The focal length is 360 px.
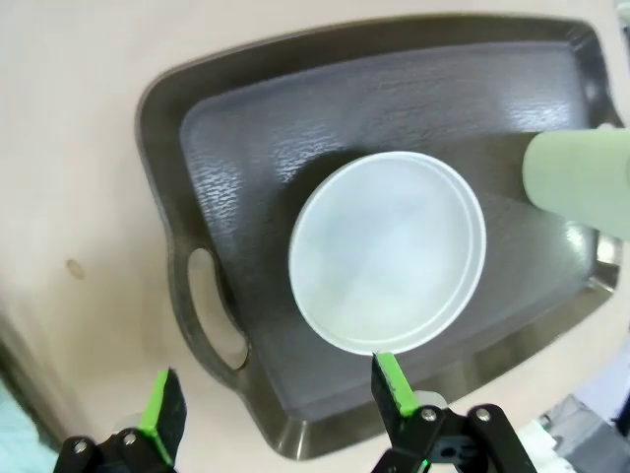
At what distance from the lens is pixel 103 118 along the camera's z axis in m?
0.189

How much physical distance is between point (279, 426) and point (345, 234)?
157 millimetres

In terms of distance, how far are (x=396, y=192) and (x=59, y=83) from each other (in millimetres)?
230

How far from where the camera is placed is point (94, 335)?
22.2cm

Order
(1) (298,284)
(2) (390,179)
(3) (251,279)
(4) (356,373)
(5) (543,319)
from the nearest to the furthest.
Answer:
(1) (298,284)
(2) (390,179)
(3) (251,279)
(4) (356,373)
(5) (543,319)

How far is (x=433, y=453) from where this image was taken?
9.4cm

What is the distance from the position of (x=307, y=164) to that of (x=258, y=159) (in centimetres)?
3.1

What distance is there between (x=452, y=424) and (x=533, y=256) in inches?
9.26

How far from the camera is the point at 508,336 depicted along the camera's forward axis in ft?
0.946

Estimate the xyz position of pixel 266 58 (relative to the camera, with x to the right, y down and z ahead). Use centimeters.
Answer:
(-2.3, -10.4, 18.2)

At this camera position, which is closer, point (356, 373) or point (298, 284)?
point (298, 284)

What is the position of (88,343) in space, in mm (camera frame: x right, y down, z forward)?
(-161, 73, 222)

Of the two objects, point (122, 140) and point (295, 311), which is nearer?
point (122, 140)

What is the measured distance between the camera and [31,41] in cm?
16.2

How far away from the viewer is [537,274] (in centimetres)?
28.0

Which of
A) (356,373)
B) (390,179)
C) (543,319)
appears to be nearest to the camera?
(390,179)

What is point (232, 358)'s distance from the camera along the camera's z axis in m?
0.232

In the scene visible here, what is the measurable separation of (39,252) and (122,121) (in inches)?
4.28

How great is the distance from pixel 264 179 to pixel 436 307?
5.20 inches

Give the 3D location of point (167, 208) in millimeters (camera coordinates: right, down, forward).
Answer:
(-77, -20, 188)

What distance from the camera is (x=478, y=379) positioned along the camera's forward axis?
0.877 feet

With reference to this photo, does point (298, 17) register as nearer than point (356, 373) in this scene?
Yes

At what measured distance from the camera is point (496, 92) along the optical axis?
22.9cm
